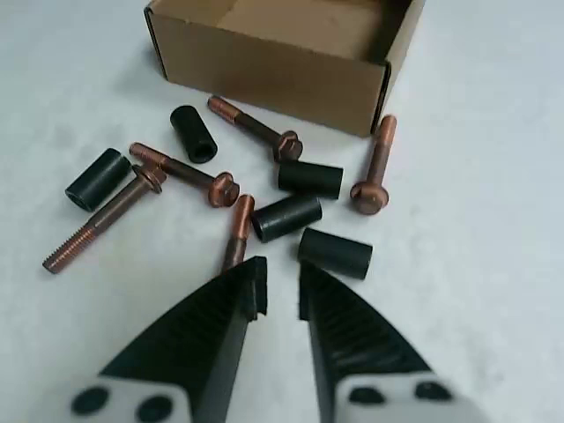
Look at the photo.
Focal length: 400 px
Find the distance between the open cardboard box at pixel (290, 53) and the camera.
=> 8.7 in.
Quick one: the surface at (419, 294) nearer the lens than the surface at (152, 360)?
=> No.
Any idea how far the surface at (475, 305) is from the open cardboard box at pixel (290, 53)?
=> 6.4 in.
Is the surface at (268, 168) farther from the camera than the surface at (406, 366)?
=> Yes.
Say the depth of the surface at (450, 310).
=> 7.6 in.
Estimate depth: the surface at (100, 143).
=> 9.7 in.
